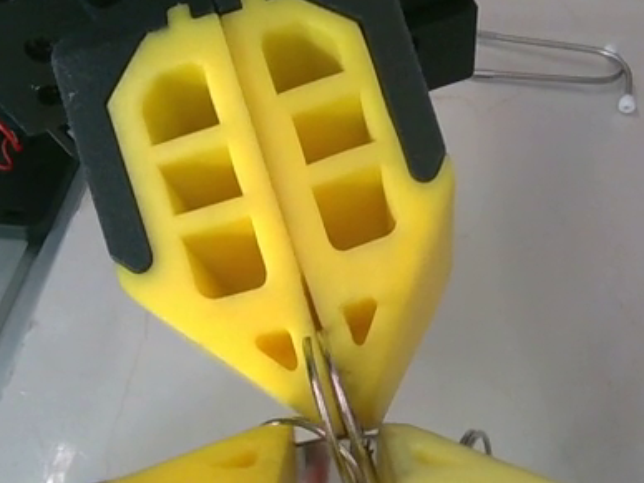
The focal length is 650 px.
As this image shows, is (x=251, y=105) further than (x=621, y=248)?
No

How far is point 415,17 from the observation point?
141mm

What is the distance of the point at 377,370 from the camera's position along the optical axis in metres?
0.094

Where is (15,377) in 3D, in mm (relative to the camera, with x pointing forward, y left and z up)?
(295, 138, -61)

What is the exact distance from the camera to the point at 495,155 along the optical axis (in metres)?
0.423

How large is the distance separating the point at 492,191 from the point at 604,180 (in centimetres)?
7.8

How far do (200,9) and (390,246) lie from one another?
4.7cm

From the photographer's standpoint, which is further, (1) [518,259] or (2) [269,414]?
(1) [518,259]

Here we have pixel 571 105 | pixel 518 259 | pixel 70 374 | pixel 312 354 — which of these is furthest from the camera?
pixel 571 105

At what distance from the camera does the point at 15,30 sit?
0.371 feet

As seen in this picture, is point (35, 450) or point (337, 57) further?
point (35, 450)

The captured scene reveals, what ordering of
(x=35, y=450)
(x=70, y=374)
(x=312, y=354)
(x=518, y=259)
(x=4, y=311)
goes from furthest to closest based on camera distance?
(x=518, y=259) → (x=4, y=311) → (x=70, y=374) → (x=35, y=450) → (x=312, y=354)

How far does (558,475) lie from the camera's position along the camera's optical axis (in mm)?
279

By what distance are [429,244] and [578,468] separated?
23.2 cm

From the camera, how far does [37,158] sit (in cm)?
37.9

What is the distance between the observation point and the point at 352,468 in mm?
93

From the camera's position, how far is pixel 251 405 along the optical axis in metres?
0.292

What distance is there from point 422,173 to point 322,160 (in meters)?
0.016

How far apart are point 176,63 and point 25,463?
0.761 ft

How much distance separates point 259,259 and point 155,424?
0.210 meters

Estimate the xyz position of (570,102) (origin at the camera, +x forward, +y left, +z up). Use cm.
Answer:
(47.0, -18.1, 10.2)

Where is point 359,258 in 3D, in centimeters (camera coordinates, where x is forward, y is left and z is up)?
(9.3, -0.5, -0.2)

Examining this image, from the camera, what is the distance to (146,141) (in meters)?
0.095
